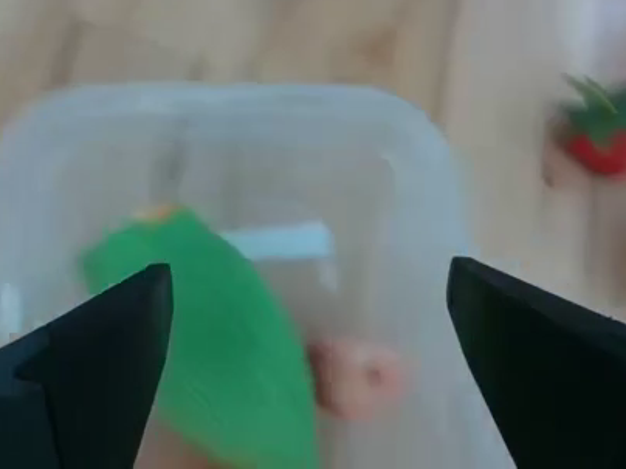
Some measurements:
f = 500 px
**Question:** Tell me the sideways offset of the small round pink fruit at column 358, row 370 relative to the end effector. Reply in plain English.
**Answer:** Probably 1.8 centimeters to the right.

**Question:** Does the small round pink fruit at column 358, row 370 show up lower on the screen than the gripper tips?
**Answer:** Yes.

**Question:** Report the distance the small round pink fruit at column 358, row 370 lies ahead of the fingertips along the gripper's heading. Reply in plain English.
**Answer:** The small round pink fruit at column 358, row 370 is 2.4 centimeters ahead.

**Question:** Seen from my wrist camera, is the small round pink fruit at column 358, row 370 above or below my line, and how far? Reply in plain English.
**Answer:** Should be 4.3 centimeters down.

